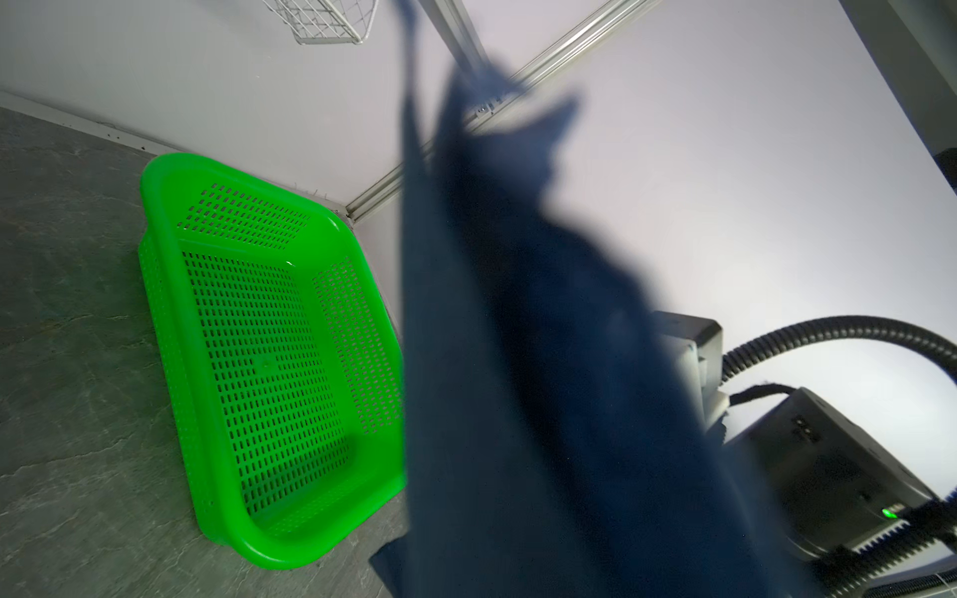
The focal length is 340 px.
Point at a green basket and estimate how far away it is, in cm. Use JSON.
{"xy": [277, 337], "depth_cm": 43.7}
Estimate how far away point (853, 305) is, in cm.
55.1
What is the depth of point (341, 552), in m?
0.388
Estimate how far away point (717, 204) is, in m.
0.608
